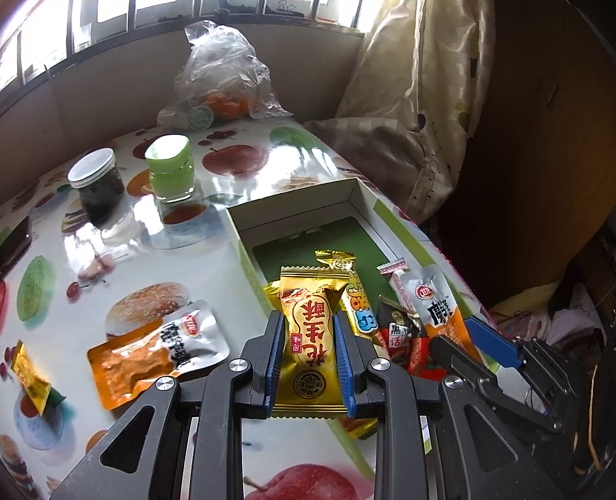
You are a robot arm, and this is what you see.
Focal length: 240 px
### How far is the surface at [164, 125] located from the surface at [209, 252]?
roughly 0.301 meters

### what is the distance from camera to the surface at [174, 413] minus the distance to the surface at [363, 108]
roughly -0.525 meters

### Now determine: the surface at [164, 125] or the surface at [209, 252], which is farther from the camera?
the surface at [164, 125]

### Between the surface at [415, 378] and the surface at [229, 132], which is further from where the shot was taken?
the surface at [229, 132]

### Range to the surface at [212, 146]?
roughly 0.331 meters

